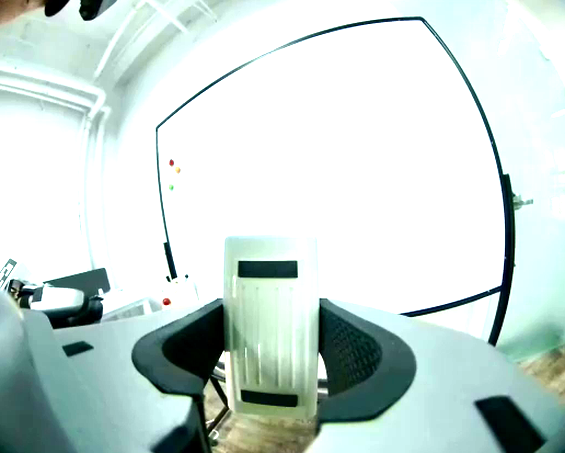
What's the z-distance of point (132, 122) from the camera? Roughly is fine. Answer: About 1.03 meters.
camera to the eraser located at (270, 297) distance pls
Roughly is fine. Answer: It's roughly 0.08 meters from the lens.
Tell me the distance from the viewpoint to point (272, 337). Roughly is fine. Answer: 0.08 meters.
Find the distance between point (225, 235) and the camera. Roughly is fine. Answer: Close to 0.53 meters.
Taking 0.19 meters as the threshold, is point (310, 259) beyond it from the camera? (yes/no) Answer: No
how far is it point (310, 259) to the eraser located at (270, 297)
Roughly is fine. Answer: About 0.03 meters, straight-line.
